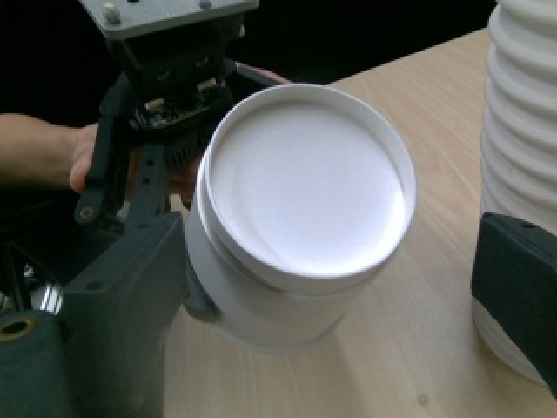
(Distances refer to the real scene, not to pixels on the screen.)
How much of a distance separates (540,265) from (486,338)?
0.532 feet

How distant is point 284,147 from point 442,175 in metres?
0.248

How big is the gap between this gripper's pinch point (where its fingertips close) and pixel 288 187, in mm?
17

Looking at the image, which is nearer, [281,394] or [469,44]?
[281,394]

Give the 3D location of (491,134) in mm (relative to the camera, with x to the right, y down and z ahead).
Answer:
(78, -27, 135)

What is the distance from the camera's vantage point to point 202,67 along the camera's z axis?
16.4 centimetres

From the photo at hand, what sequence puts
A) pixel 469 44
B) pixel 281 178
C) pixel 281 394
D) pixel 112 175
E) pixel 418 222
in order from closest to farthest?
1. pixel 281 178
2. pixel 112 175
3. pixel 281 394
4. pixel 418 222
5. pixel 469 44

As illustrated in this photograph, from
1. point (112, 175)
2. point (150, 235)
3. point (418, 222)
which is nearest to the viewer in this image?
point (150, 235)

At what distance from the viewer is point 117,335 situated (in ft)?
0.204

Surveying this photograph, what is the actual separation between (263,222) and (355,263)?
28 mm

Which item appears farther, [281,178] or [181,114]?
[181,114]

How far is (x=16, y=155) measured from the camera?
0.337 metres

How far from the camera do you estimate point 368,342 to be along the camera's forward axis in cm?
23.2

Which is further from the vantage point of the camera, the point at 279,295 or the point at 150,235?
the point at 279,295

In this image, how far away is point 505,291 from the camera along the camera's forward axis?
0.082 meters

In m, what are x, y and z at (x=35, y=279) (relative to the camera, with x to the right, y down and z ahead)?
(-0.812, 0.236, 1.297)

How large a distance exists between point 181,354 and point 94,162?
157mm

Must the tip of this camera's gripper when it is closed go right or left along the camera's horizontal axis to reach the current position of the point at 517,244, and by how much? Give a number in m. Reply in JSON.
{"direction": "right", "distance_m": 0.037}

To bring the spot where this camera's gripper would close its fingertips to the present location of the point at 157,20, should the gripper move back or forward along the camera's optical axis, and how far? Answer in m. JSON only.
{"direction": "forward", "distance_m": 0.024}

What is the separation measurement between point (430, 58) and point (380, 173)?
44.1 cm

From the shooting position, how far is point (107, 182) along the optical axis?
0.164m

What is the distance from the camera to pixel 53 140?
31.8 cm

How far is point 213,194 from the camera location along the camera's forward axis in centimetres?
10.6

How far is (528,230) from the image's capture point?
0.271ft

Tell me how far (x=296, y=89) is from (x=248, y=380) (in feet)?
0.618

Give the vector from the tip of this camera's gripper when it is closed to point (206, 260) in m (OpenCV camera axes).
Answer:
(-0.038, 0.011, 0.015)

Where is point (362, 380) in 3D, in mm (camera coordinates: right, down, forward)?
(49, 99, 216)
